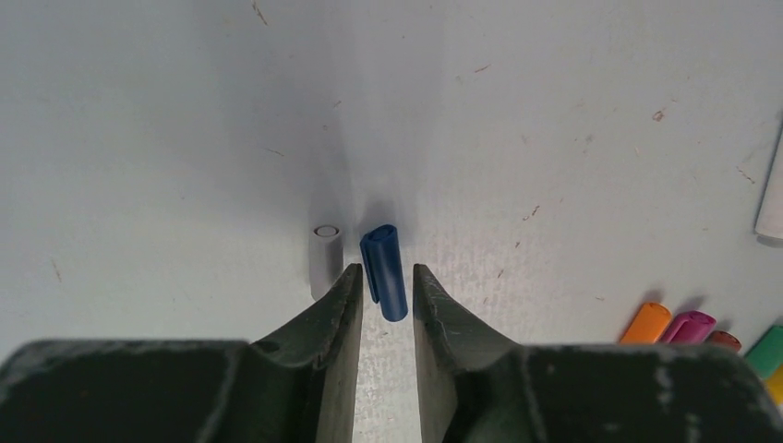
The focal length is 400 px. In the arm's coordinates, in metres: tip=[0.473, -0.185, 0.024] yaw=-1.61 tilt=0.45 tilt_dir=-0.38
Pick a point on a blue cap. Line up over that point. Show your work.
Blue cap: pixel (379, 245)
Where the gripper would land: (387, 268)
Gap right in the image ≈ -0.003 m
Gap up in the image ≈ 0.011 m
Image right, in the arm's axes = (cos(yaw), sin(yaw)) = (cos(-1.61), sin(-1.61)) = (-0.039, -0.999)
Image up, in the arm's axes = (-sin(yaw), cos(yaw)) = (0.999, -0.039)
Move = gap right × image right + gap up × image up = -0.003 × (-0.039, -0.999) + 0.011 × (0.999, -0.039) = (0.011, 0.003) m
New position = tip + move = (0.473, -0.185) + (0.011, 0.003) = (0.484, -0.182) m
Distance to move = √(0.011² + 0.003²) = 0.011 m
Lined up before moving (within 0.02 m)? 0.011 < 0.02, so yes
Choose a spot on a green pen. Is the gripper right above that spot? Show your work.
Green pen: pixel (762, 355)
Where the gripper would land: (387, 268)
Gap right in the image ≈ 0.216 m
Gap up in the image ≈ -0.087 m
Image right, in the arm's axes = (cos(yaw), sin(yaw)) = (cos(-1.61), sin(-1.61)) = (-0.039, -0.999)
Image up, in the arm's axes = (-sin(yaw), cos(yaw)) = (0.999, -0.039)
Move = gap right × image right + gap up × image up = 0.216 × (-0.039, -0.999) + (-0.087) × (0.999, -0.039) = (-0.095, -0.212) m
New position = tip + move = (0.473, -0.185) + (-0.095, -0.212) = (0.378, -0.397) m
Distance to move = √((-0.095)² + (-0.212)²) = 0.232 m
Lined up (within 0.02 m)? 0.232 ≥ 0.02, so no
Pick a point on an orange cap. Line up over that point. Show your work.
Orange cap: pixel (645, 329)
Where the gripper would land: (387, 268)
Gap right in the image ≈ 0.129 m
Gap up in the image ≈ -0.053 m
Image right, in the arm's axes = (cos(yaw), sin(yaw)) = (cos(-1.61), sin(-1.61)) = (-0.039, -0.999)
Image up, in the arm's axes = (-sin(yaw), cos(yaw)) = (0.999, -0.039)
Move = gap right × image right + gap up × image up = 0.129 × (-0.039, -0.999) + (-0.053) × (0.999, -0.039) = (-0.058, -0.127) m
New position = tip + move = (0.473, -0.185) + (-0.058, -0.127) = (0.415, -0.312) m
Distance to move = √((-0.058)² + (-0.127)²) = 0.140 m
Lined up before moving (within 0.02 m)? 0.140 ≥ 0.02, so no
